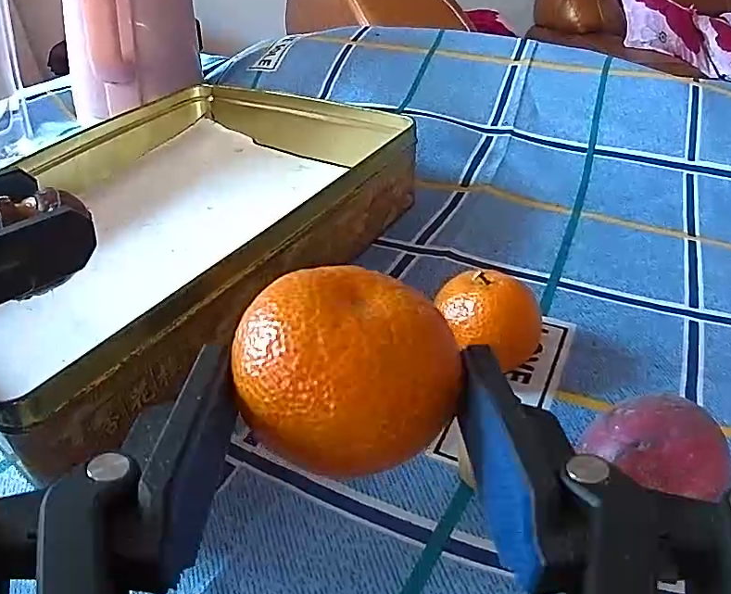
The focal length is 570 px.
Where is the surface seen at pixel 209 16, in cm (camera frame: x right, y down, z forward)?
(-69.8, -123.9, 225.3)

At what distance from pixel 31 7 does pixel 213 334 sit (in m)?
2.66

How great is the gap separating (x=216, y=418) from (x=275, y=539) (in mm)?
91

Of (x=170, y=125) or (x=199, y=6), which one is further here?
(x=199, y=6)

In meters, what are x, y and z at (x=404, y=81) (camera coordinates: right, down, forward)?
(0.034, -0.182, 0.458)

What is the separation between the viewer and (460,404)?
4.37 inches

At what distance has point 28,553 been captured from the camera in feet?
0.21

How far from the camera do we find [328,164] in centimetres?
39.3

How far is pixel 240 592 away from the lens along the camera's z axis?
157mm

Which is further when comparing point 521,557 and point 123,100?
point 123,100

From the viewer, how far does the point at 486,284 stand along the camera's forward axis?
22.4 centimetres

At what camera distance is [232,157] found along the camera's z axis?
0.40 meters

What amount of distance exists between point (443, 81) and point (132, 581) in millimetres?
451

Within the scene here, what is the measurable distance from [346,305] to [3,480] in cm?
17.2

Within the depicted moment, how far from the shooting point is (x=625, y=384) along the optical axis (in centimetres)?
22.3

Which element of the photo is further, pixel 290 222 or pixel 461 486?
pixel 290 222

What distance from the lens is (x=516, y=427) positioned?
0.301ft

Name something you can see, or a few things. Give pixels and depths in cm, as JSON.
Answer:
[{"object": "large orange", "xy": [346, 369], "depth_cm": 10.1}, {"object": "reddish round fruit", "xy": [660, 445], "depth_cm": 14.4}, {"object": "smaller orange", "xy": [489, 319], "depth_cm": 21.5}]
